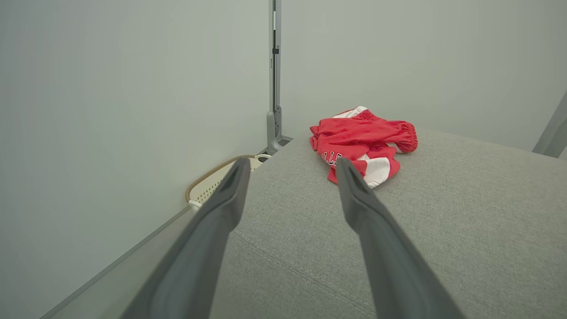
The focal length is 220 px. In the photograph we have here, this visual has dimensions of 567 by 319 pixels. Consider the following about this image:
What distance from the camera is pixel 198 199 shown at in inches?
24.55

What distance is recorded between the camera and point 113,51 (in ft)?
1.303

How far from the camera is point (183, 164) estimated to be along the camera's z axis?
0.609 metres

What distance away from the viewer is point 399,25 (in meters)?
0.699

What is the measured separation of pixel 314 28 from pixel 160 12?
579mm

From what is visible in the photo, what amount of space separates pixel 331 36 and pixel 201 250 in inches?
36.11

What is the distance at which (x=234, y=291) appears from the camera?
0.269 m

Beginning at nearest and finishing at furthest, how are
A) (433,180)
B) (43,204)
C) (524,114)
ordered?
1. (433,180)
2. (43,204)
3. (524,114)

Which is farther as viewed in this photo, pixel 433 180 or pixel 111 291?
pixel 111 291

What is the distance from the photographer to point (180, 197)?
627mm

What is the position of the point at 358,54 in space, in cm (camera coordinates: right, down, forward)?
(28.3, -36.7, 79.8)

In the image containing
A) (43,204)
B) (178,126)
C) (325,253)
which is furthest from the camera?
(178,126)

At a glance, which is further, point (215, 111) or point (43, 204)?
point (215, 111)

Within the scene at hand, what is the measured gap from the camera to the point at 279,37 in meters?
0.920

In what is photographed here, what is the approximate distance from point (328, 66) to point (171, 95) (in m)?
0.614

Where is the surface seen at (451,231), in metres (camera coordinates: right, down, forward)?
(0.201, 0.095, 0.250)

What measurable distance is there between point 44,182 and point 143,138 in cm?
18.7

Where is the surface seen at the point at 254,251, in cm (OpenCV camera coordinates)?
(-3.4, 12.2, 26.4)

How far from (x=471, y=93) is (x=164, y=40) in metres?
0.901

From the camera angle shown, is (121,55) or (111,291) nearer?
(121,55)

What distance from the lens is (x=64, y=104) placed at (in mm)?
353

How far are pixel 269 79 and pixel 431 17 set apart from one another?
583 millimetres

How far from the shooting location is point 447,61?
67.5cm
